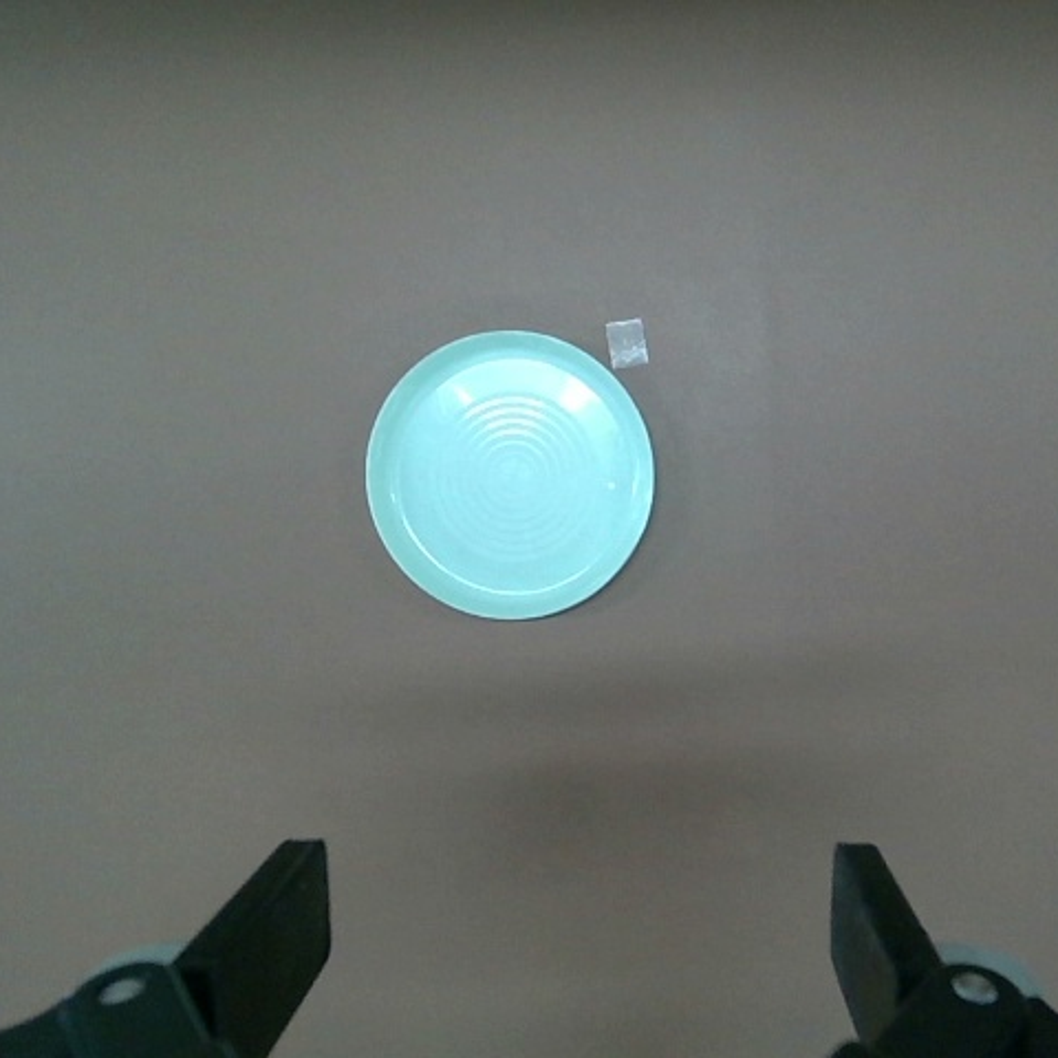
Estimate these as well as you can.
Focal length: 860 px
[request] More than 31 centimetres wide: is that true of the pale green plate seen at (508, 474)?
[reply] No.
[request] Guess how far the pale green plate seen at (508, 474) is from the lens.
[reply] About 55 centimetres.
